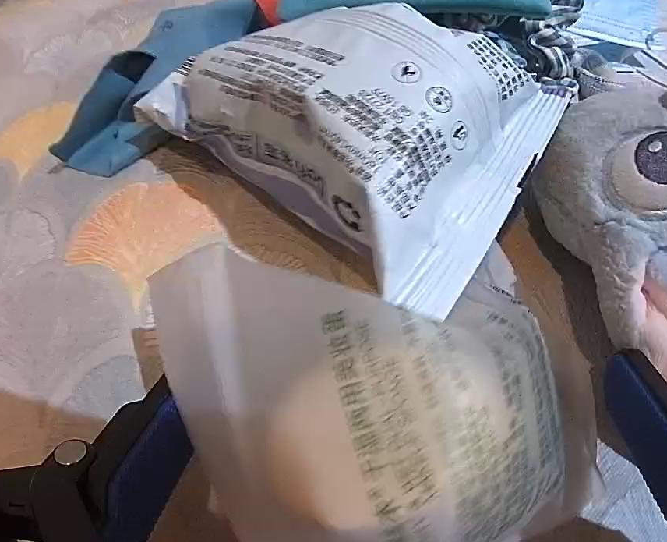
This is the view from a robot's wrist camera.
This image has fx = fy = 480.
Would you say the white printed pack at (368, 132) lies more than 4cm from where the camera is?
Yes.
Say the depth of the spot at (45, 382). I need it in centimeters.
Around 11.5cm.
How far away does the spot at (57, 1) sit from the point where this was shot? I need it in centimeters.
Around 22.4cm.
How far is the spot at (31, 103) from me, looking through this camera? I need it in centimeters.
Around 18.0cm.
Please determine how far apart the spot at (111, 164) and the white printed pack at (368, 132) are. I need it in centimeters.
Around 10.0cm.
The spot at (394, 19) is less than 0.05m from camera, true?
No.
